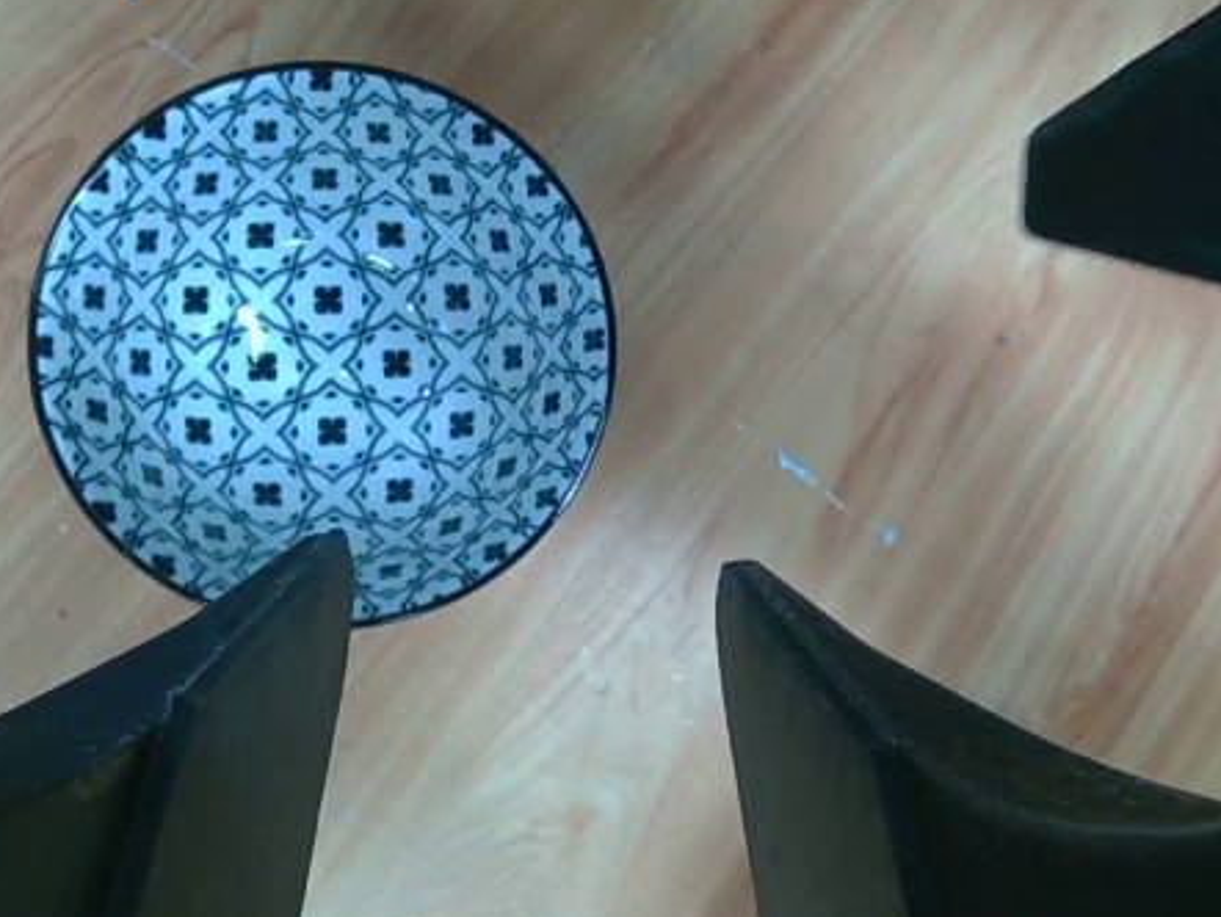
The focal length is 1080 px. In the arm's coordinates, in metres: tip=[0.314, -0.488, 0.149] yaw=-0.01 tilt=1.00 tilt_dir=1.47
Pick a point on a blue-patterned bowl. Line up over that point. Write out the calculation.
Blue-patterned bowl: pixel (324, 307)
Where the gripper would land: (484, 569)
Offset right in the image ≈ -0.037 m
Offset up in the image ≈ 0.062 m
Image right, in the arm's axes = (cos(yaw), sin(yaw)) = (cos(-0.01), sin(-0.01)) = (1.000, -0.010)
Image up, in the arm's axes = (-sin(yaw), cos(yaw)) = (0.010, 1.000)
Move = offset right · image right + offset up · image up = -0.037 · (1.000, -0.010) + 0.062 · (0.010, 1.000) = (-0.036, 0.062) m
New position = tip + move = (0.314, -0.488) + (-0.036, 0.062) = (0.278, -0.426) m
Distance to move = √((-0.036)² + 0.062²) = 0.072 m
Lined up already (within 0.02 m)? 0.072 ≥ 0.02, so no
